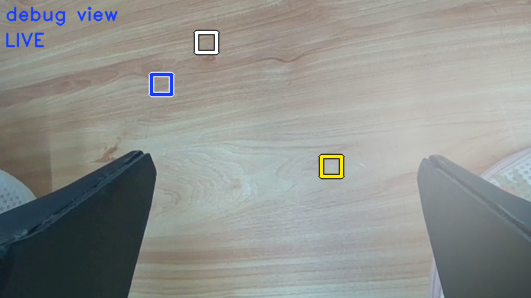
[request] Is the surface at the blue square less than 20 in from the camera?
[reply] Yes.
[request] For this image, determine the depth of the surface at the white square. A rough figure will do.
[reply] Approx. 13 in.
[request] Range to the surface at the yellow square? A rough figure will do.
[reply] Approx. 12 in.
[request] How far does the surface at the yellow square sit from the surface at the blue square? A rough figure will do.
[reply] Approx. 6 in.
